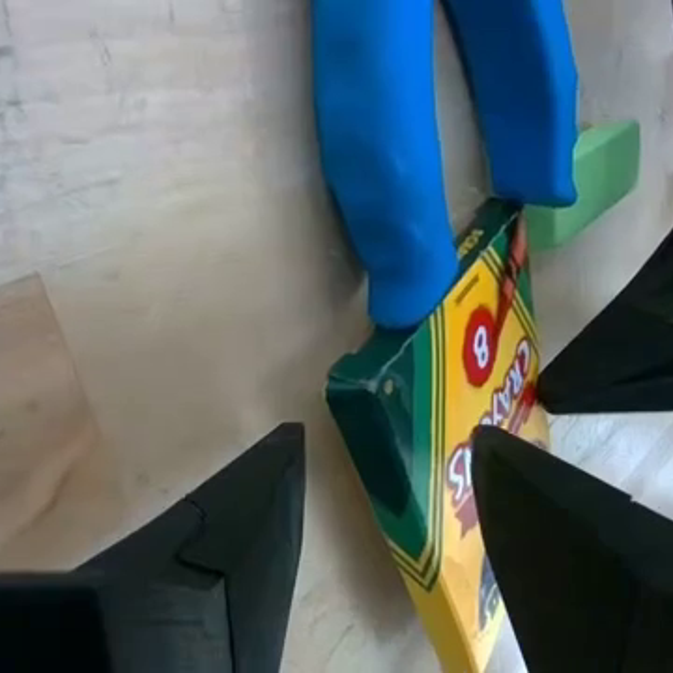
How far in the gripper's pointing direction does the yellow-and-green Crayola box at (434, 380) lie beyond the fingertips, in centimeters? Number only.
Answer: 1.7
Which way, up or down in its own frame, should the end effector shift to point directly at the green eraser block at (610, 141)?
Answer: up
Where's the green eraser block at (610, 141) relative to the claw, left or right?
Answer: right
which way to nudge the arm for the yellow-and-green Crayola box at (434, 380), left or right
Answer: right
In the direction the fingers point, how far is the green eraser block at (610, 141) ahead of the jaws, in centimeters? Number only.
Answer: 8.2
